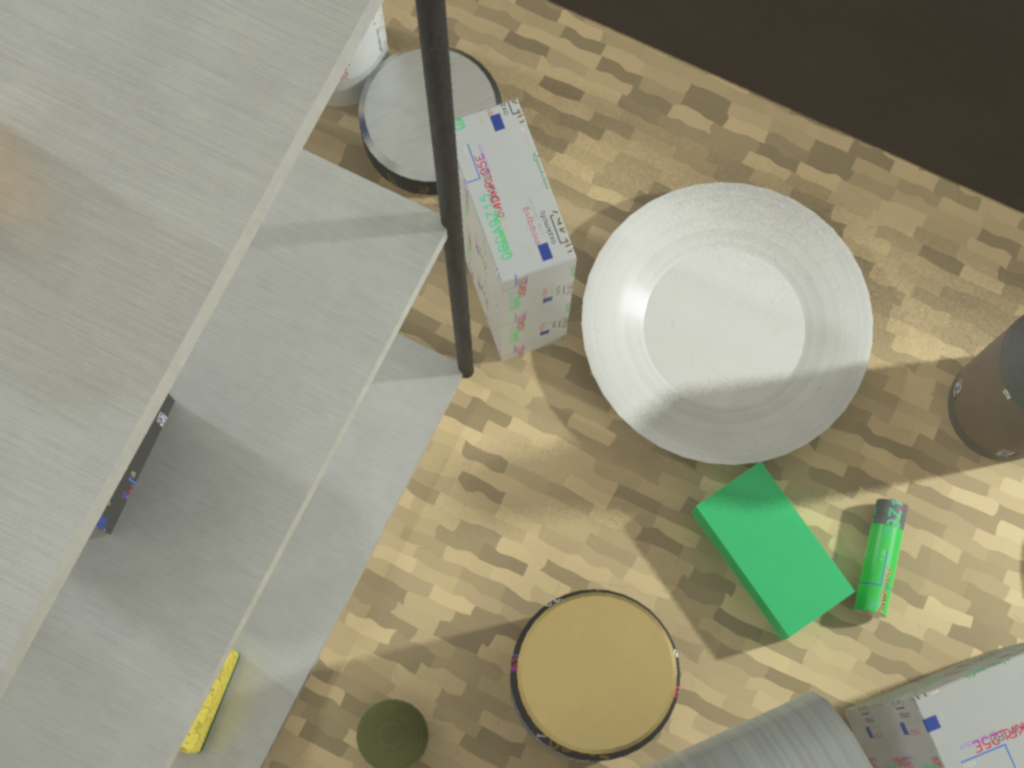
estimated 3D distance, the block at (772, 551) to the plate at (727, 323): 14 centimetres
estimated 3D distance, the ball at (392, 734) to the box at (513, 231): 28 centimetres
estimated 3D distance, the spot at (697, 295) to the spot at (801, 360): 7 centimetres
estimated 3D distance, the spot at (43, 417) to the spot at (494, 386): 59 centimetres
